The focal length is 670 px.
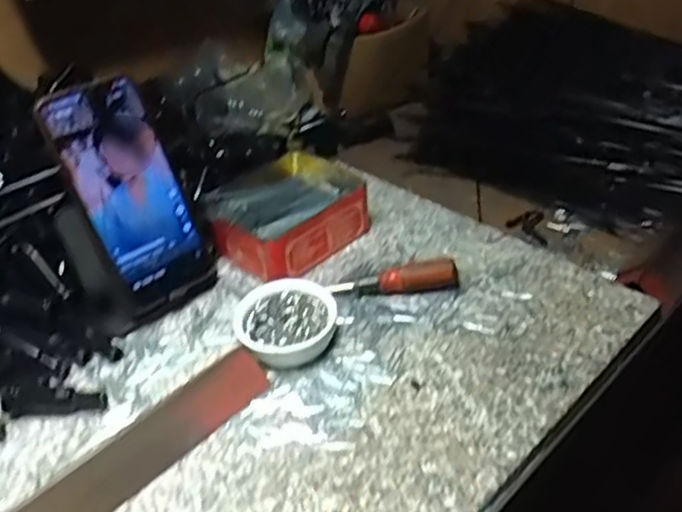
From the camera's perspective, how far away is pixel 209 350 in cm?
50.6

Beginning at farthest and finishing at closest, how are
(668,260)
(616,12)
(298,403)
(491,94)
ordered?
(616,12) → (491,94) → (668,260) → (298,403)

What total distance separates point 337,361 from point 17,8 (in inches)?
19.46

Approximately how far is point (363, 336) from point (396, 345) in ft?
0.09

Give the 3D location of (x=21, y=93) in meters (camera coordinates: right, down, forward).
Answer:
(-0.327, -0.167, 0.686)

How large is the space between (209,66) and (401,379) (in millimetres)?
508

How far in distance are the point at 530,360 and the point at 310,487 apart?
0.18m

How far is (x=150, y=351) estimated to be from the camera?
1.658 feet

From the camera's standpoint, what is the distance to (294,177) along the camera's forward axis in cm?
65.4

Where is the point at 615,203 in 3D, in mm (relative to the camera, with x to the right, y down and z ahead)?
(258, -49, 630)

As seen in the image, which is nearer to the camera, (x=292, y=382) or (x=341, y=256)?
(x=292, y=382)

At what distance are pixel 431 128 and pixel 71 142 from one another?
0.39 m

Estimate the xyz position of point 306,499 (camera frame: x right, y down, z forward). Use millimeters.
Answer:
(-21, 143, 394)

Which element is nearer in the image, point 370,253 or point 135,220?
point 135,220

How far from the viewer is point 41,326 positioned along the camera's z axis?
497 mm

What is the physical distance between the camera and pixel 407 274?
1.733 feet

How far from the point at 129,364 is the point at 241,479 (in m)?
0.14

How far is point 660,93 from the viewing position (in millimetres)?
635

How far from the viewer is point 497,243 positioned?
585 mm

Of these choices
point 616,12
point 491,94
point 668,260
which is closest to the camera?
point 668,260

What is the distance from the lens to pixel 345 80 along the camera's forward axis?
0.79 meters

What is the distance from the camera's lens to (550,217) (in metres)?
0.66

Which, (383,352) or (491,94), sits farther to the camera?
(491,94)
